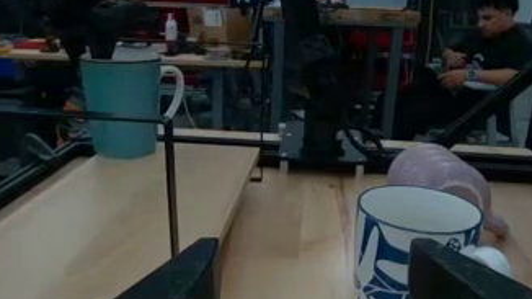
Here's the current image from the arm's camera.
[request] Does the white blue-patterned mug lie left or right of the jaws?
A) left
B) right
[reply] B
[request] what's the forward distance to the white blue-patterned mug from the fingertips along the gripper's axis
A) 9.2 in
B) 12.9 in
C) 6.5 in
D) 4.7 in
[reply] A
